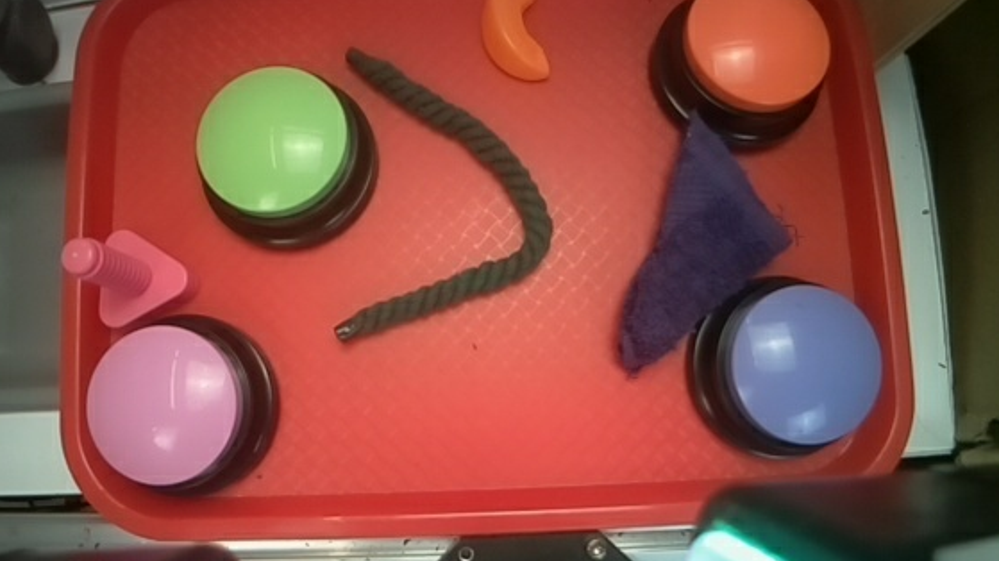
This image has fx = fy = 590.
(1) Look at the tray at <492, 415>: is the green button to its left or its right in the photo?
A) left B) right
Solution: A)
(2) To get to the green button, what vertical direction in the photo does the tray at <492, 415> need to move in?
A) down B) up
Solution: B)
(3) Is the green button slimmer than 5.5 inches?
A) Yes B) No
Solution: A)
